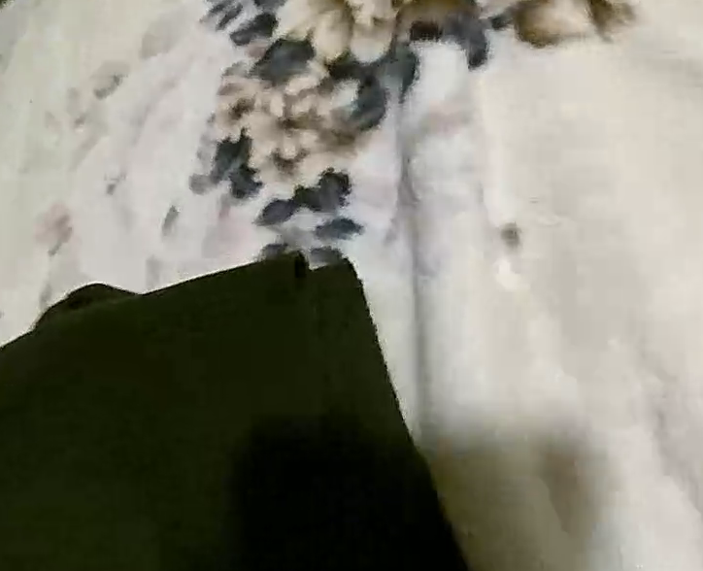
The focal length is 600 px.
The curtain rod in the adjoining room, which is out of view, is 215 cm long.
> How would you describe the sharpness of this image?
The image is rather blurry and lacks fine detail.
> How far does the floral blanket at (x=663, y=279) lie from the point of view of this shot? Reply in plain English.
Its depth is about 14.0 centimetres.
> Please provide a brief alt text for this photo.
A dark, fabric-like item lies on a pale cloth with a floral print.
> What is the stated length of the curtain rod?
215 cm
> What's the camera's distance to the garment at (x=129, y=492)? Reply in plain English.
Around 14.8 centimetres.
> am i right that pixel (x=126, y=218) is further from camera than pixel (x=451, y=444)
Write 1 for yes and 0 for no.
1
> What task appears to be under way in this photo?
The task is not certain, but it may involve handling or folding the dark fabric-like item.
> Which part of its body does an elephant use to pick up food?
An elephant uses its trunk to pick up food.
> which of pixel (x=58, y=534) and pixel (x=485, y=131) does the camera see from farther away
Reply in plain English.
Pixel (x=485, y=131) is deeper.
